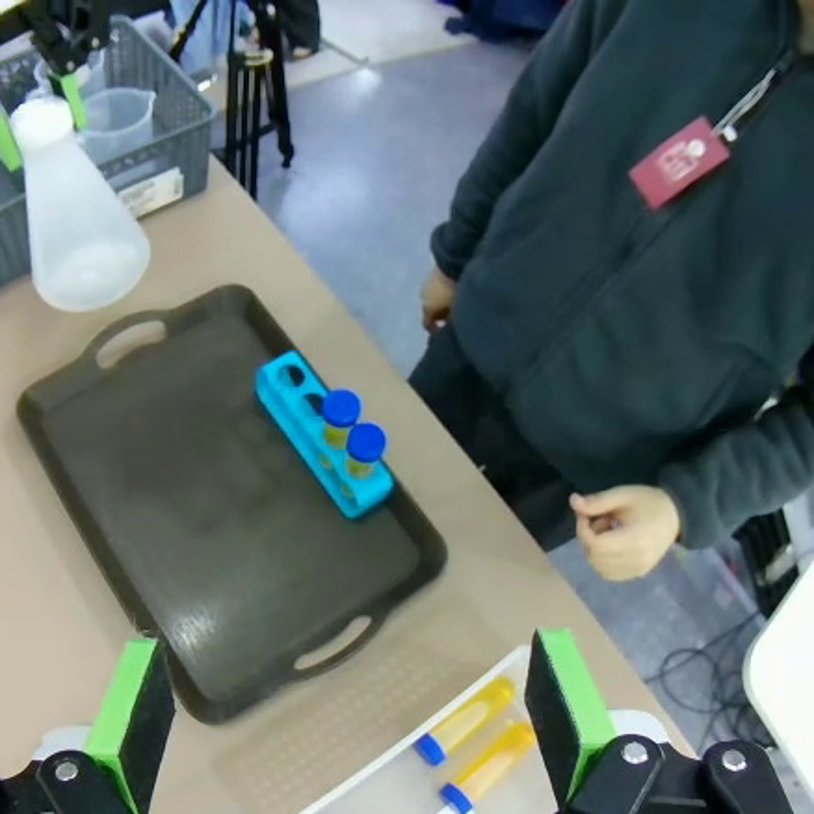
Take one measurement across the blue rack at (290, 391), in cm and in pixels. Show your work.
True span ≈ 17.4 cm
Opposite edges: (269, 363), (375, 504)
Span in pixels = √((375 - 269)² + (504 - 363)²) = 176 px
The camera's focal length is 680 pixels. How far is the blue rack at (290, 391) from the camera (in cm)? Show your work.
Depth = focal length × true span / span in pixels = 680 × 17.4 / 176 = 67.2 cm
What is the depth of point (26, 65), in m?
0.752
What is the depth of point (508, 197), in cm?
63.5
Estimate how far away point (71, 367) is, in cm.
67.0
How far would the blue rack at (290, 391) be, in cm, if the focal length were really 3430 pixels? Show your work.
Depth = focal length × true span / span in pixels = 3430 × 17.4 / 176 = 339.1 cm
